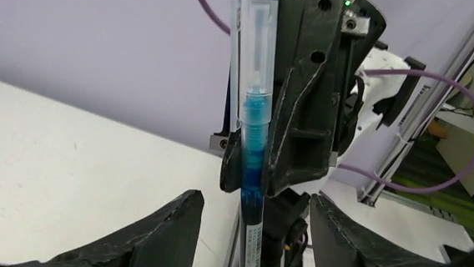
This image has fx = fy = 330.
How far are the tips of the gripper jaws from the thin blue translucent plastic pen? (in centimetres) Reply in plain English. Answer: The separation between the fingertips and the thin blue translucent plastic pen measures 8 centimetres.
